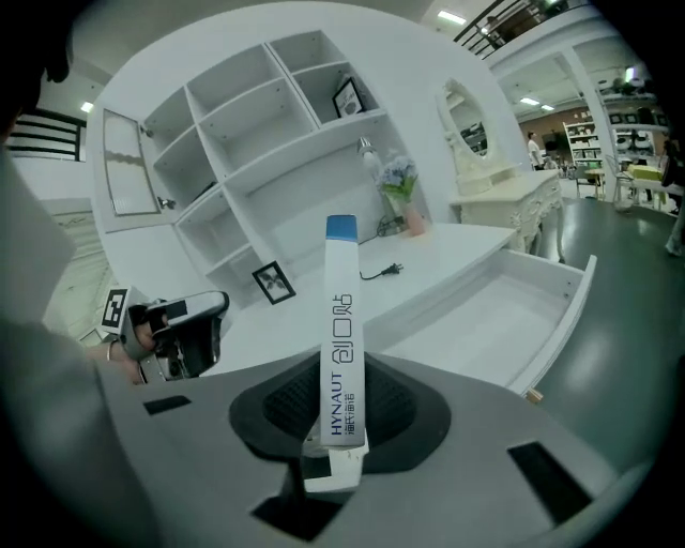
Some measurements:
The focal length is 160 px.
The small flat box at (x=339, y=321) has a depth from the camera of 3.8 in.
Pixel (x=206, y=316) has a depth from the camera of 6.0 in.
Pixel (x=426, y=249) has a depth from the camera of 17.5 in.
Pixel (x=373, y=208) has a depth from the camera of 31.7 in.
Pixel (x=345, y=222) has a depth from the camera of 4.5 in.
